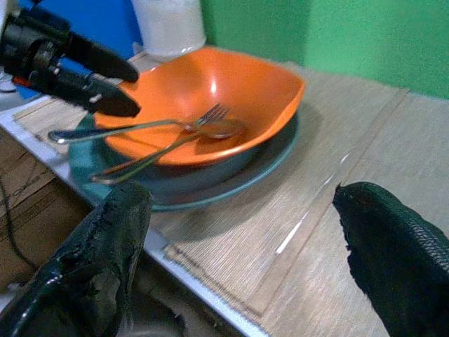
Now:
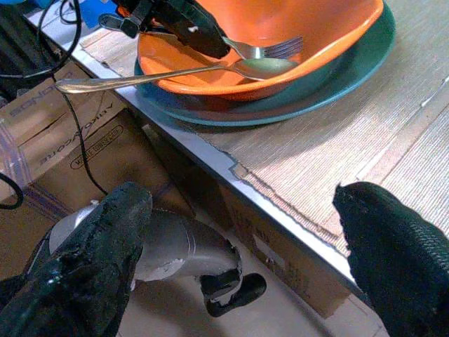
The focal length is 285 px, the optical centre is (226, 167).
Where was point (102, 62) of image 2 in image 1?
[35, 135]
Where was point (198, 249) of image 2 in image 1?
[137, 327]
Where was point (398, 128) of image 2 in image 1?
[309, 204]
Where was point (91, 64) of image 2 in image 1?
[23, 138]
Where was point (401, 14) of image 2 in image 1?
[307, 103]
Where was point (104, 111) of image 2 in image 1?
[37, 178]
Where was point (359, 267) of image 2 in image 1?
on the gripper
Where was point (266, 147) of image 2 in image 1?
[196, 226]
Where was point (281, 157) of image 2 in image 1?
[210, 235]
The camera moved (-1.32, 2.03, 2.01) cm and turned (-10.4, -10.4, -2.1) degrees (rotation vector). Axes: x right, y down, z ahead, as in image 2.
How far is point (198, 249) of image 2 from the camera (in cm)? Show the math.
In image 1: (137, 327)
Lens distortion: small
Corrected for the turn = (137, 327) rotated by (10.4, 10.4, 2.1) degrees = (192, 258)
Shift in y = 258 − 249 = 9 px, too small to triangulate
Depth ≈ 43.8 cm
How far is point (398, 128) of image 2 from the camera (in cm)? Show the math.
In image 1: (309, 204)
Lens distortion: small
Corrected for the turn = (309, 204) rotated by (10.4, 10.4, 2.1) degrees = (367, 157)
Shift in x = 367 − 398 = -31 px
Pixels from centre = 367 − 226 = 141 px
Depth = (focal length × move right − pixels from centre × move ahead) ÷ shift = (285 × (-1.32) − 141 × 2.01) ÷ (-31) = (-376.2 − 283.41) ÷ (-31) = -659.61 ÷ (-31) = 21.3 cm
